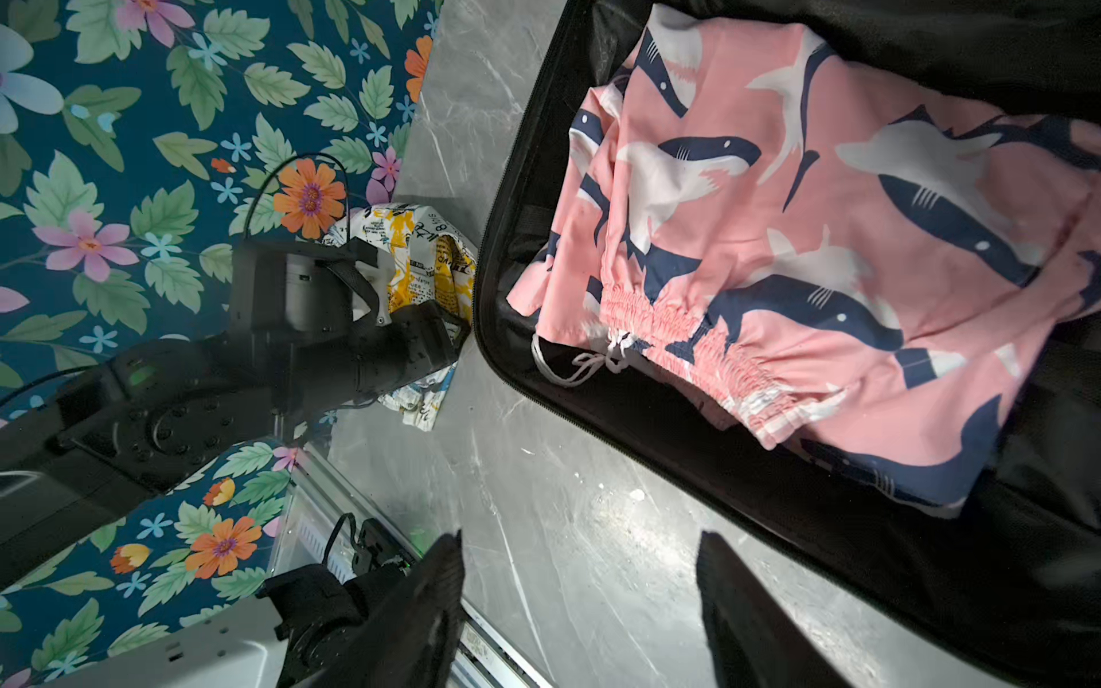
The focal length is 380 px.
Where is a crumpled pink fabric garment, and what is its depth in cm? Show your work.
Location: (804, 250)
Edge pixels: (755, 435), (889, 73)
Size in the image = sqrt((889 - 755)^2 + (435 - 73)^2) = 386 px
Physical size: about 21.1 cm
Distance = focal length * physical size / size in the image = 380 * 21.1 / 386 = 20.8 cm
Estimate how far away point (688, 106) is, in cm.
27.0
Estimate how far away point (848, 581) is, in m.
0.178
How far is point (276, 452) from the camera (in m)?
0.623
